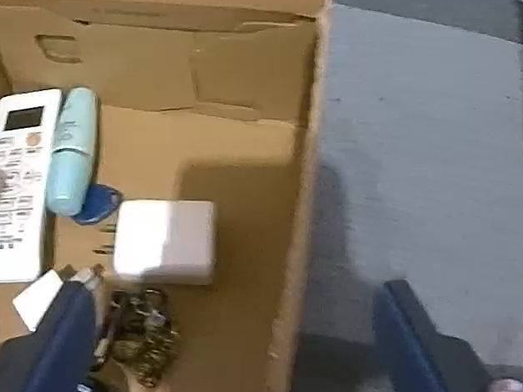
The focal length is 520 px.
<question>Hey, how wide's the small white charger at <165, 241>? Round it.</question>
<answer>5 centimeters</answer>
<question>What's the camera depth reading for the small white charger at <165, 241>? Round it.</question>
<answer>26 centimeters</answer>
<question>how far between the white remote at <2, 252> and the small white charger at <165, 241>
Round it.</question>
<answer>9 centimeters</answer>
